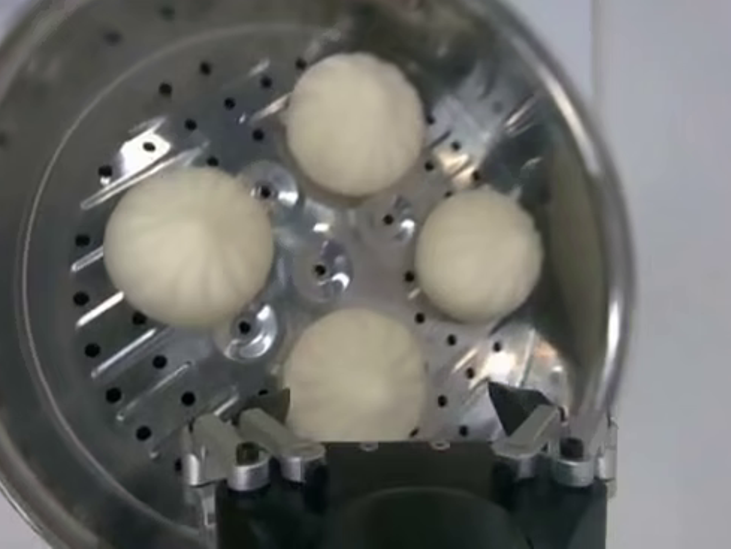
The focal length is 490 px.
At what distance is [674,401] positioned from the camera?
41.3cm

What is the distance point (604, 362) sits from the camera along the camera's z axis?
253 millimetres

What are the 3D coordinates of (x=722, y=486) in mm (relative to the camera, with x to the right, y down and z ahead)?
(282, 167, 379)

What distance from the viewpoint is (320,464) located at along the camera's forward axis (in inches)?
5.82

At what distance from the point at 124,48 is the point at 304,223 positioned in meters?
0.12

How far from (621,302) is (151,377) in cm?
24.2

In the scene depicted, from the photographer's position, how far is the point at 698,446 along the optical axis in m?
0.39

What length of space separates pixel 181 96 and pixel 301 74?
0.07m

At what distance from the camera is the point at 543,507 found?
135 mm

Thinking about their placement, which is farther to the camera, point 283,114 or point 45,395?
point 283,114

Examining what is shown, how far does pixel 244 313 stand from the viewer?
256mm

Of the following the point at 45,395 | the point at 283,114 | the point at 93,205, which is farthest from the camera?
the point at 283,114

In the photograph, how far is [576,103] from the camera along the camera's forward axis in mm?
267

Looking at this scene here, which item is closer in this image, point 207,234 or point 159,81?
point 207,234

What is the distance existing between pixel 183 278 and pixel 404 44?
7.32 inches

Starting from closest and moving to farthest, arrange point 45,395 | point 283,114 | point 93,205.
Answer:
point 45,395 → point 93,205 → point 283,114

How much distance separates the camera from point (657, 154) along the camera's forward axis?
483 millimetres

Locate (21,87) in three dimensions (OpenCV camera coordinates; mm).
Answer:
(-134, -73, 192)

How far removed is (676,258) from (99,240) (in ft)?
1.53

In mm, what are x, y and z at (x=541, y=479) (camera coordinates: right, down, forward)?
(54, 62, 148)

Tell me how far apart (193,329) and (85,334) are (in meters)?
0.05

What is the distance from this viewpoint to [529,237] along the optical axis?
26.8 centimetres

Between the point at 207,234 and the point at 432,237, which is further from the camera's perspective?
the point at 432,237
